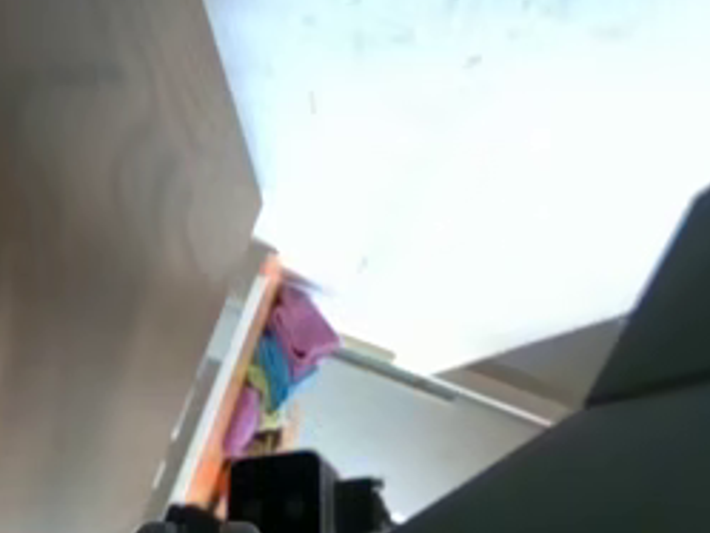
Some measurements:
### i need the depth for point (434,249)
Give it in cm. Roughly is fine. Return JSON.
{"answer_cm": 89}

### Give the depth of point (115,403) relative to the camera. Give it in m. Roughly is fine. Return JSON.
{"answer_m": 0.61}

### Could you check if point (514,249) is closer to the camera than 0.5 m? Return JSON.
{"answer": false}

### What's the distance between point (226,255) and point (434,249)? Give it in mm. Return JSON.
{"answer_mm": 194}

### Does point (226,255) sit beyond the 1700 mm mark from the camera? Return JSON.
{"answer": false}

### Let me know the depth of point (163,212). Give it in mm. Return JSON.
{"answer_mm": 549}

